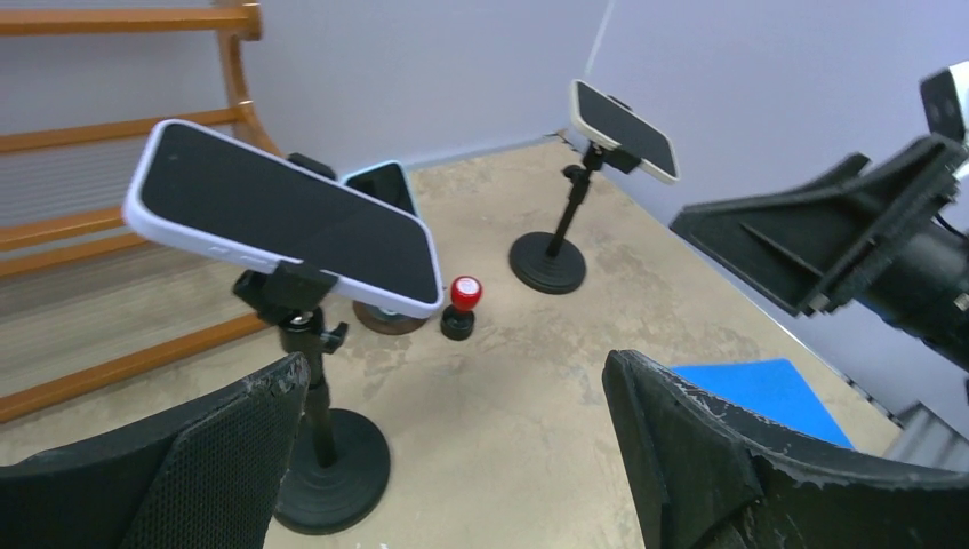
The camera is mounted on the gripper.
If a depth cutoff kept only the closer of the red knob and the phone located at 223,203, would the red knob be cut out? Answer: yes
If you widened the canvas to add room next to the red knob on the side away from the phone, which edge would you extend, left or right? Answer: right
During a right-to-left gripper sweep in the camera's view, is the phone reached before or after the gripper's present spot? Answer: after
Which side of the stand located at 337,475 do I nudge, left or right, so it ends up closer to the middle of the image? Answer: left
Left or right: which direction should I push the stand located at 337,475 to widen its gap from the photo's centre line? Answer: left
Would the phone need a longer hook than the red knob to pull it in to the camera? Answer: no
